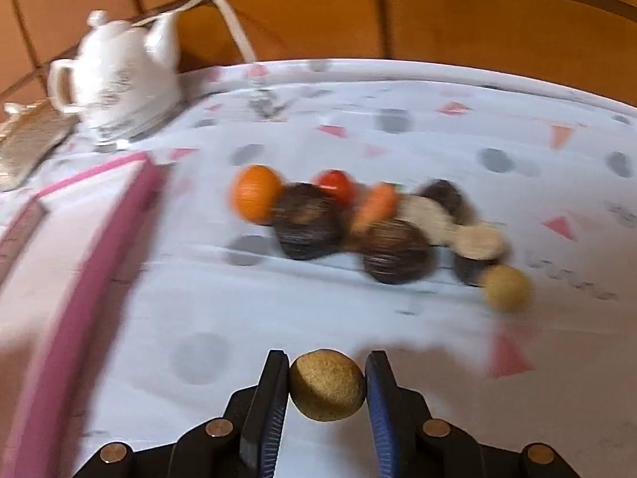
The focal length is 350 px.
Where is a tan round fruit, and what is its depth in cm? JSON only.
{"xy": [327, 386], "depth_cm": 11.2}
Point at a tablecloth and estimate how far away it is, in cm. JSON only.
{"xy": [592, 187], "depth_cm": 23.6}
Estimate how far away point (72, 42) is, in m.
0.448
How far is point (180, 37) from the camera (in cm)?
42.1
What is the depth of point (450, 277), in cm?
19.4
